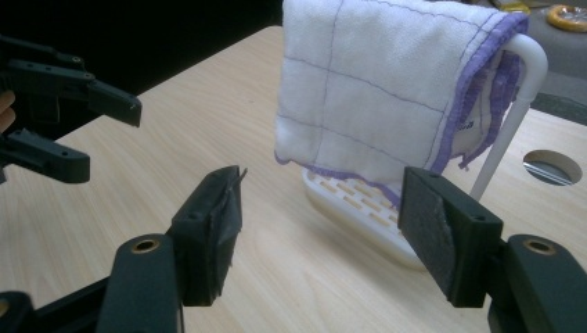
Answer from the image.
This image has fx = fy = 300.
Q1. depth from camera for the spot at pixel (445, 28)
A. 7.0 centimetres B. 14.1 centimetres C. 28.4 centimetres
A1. B

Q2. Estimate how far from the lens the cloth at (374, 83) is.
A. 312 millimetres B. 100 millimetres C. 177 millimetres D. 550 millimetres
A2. C

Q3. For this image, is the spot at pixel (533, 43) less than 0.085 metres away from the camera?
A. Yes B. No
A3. B

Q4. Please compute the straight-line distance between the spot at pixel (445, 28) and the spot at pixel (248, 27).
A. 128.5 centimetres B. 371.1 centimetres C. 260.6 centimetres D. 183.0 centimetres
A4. A

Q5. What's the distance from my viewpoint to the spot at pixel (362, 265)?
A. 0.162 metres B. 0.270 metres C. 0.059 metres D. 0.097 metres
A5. B

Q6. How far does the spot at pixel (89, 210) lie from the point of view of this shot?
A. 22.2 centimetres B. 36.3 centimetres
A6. B

